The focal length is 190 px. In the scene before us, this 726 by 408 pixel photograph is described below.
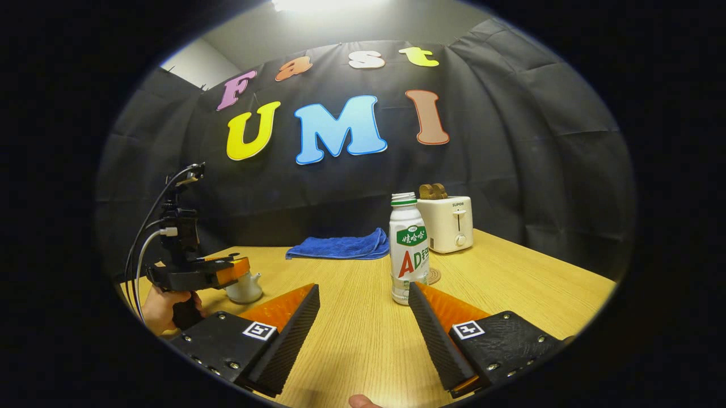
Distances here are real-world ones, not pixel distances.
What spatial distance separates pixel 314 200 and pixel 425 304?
23.56 inches

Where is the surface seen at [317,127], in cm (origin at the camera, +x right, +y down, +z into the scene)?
(-17.6, -34.8, 61.5)

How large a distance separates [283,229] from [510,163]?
99.6cm

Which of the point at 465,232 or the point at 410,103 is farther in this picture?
the point at 410,103

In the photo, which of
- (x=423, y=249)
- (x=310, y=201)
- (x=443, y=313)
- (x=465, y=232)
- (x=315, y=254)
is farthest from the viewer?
(x=310, y=201)

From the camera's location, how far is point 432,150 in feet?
2.028

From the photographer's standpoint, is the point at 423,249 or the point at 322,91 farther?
the point at 322,91

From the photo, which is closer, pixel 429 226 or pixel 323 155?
pixel 429 226

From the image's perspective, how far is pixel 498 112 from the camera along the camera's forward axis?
530mm

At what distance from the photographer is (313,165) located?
24.82 inches

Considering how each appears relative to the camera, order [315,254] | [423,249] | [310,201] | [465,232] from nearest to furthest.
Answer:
[423,249], [465,232], [315,254], [310,201]

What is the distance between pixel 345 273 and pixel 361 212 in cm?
30.4

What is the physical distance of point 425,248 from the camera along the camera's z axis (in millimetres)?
237

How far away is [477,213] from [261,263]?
805 millimetres

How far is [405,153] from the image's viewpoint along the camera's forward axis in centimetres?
62.1

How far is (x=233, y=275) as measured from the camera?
0.700 feet

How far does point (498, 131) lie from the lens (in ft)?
1.816

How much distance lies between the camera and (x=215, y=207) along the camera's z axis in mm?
667

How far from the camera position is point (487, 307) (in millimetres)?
176

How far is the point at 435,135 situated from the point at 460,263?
1.738 feet

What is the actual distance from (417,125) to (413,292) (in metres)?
0.667

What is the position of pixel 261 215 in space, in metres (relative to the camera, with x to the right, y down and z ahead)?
(-0.426, 0.033, 0.671)

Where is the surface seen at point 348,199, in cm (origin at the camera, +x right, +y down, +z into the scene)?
(-5.5, -3.7, 64.8)
